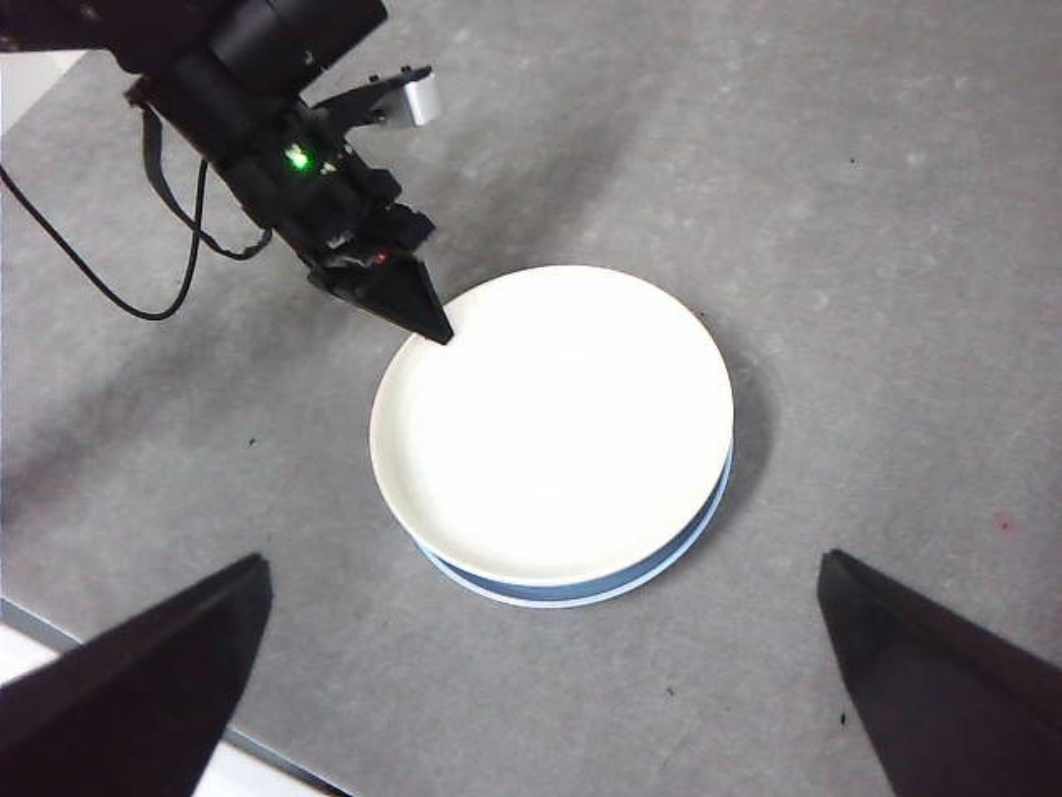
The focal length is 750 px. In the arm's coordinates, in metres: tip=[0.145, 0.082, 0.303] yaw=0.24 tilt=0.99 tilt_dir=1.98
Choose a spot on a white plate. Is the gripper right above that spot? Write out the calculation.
White plate: pixel (551, 444)
Where the gripper would land: (687, 794)
Offset right in the image ≈ -0.058 m
Offset up in the image ≈ 0.177 m
Image right, in the arm's axes = (cos(yaw), sin(yaw)) = (cos(0.24), sin(0.24)) = (0.971, 0.238)
Image up, in the arm's axes = (-sin(yaw), cos(yaw)) = (-0.238, 0.971)
Move = offset right × image right + offset up × image up = -0.058 × (0.971, 0.238) + 0.177 × (-0.238, 0.971) = (-0.098, 0.158) m
New position = tip + move = (0.145, 0.082) + (-0.098, 0.158) = (0.047, 0.240) m
Distance to move = √((-0.098)² + 0.158²) = 0.186 m
Lined up (within 0.02 m)? 0.186 ≥ 0.02, so no
